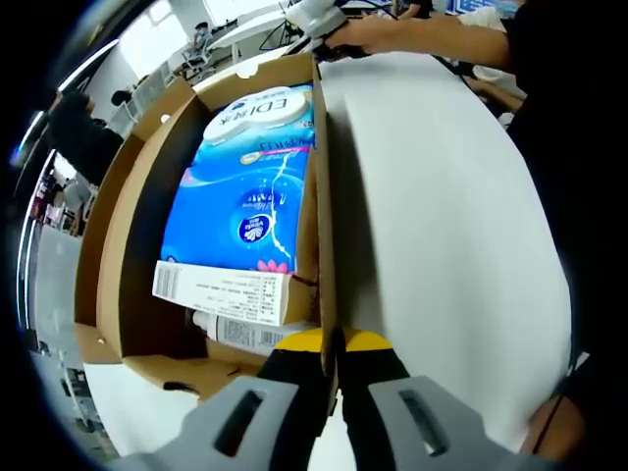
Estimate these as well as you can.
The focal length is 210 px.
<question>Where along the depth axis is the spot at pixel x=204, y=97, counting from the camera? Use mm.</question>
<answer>~179 millimeters</answer>
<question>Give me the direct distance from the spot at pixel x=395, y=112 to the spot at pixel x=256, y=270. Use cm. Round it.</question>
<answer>~24 centimeters</answer>
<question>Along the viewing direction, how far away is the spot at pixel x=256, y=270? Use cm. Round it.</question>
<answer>~11 centimeters</answer>
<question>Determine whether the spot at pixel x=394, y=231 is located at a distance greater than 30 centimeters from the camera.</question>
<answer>no</answer>
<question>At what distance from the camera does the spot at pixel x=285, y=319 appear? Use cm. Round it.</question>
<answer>~10 centimeters</answer>
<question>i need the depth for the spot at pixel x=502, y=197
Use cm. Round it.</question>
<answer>~16 centimeters</answer>
